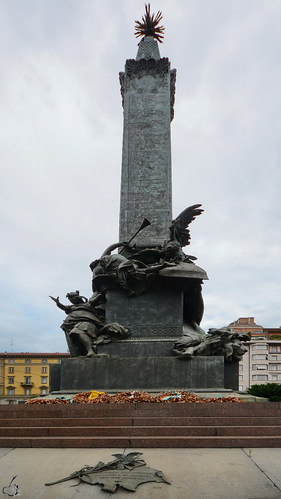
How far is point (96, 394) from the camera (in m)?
8.85
